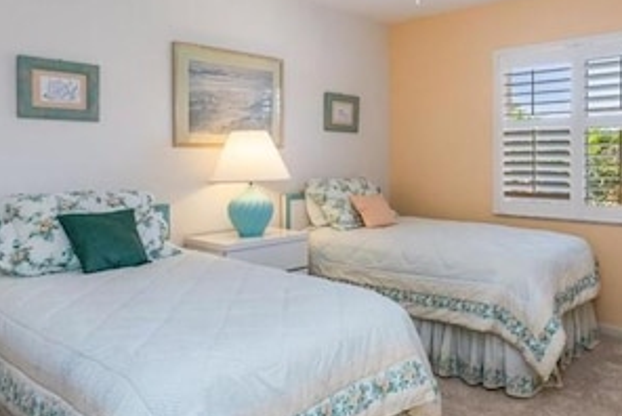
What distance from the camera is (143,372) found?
164 centimetres

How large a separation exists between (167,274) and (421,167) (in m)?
2.66

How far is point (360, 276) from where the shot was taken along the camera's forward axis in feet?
11.9

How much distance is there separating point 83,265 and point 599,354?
295 cm

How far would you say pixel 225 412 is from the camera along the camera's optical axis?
1.60 metres

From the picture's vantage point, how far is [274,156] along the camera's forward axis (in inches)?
148

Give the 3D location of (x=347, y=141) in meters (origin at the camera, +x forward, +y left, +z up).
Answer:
(4.71, -0.35, 0.57)

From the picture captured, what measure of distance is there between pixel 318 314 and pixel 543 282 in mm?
1471

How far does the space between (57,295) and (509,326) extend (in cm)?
204

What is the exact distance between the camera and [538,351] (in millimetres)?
2701

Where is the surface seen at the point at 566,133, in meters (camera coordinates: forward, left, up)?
(3.68, -1.86, 0.54)

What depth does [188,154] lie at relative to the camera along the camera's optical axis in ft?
12.6

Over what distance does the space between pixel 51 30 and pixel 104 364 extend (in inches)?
86.5

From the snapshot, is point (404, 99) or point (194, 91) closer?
point (194, 91)

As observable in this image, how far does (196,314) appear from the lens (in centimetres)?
209

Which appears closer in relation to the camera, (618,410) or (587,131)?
(618,410)

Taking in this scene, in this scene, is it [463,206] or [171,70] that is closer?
[171,70]

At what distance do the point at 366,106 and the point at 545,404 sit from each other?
9.62 feet

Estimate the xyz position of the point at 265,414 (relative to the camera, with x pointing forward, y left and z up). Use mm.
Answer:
(1675, 103, -581)

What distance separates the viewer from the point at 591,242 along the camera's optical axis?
360 centimetres

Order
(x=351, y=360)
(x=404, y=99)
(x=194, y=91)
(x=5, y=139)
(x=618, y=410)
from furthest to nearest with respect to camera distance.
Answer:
(x=404, y=99) → (x=194, y=91) → (x=5, y=139) → (x=618, y=410) → (x=351, y=360)

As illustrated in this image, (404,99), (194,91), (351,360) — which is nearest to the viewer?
(351,360)

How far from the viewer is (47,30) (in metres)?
3.24
